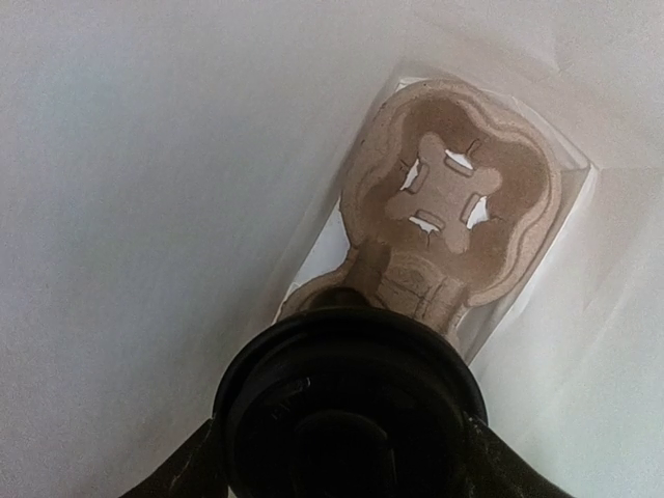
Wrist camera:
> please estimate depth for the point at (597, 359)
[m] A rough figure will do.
Around 0.17 m.
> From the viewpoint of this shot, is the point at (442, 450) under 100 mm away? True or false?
True.
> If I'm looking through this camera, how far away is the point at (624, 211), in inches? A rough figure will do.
Around 7 in.
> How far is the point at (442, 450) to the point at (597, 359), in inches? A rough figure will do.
Around 7 in.
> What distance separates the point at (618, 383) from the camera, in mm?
Around 163 mm.
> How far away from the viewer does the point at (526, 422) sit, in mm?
Around 190 mm.
